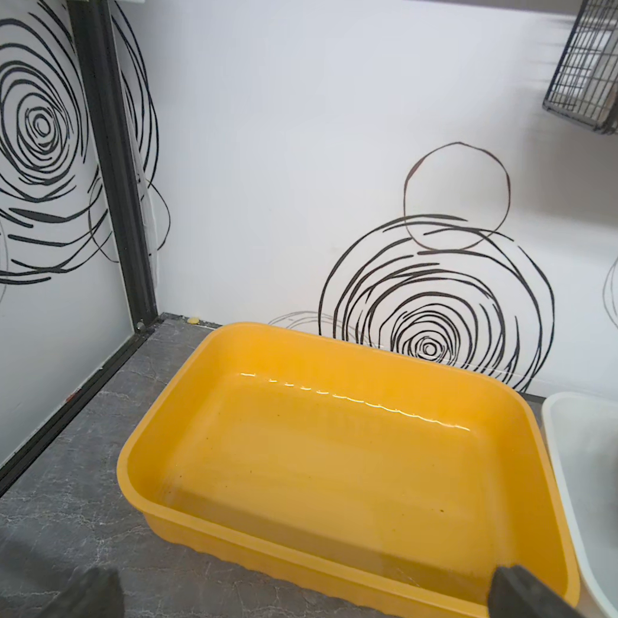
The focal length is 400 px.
Lining my fingers up with the yellow box at pixel (132, 466) takes a sideways move of 136 millimetres to the left.
The distance between the camera and the yellow box at pixel (132, 466) comes out to 317 millimetres.
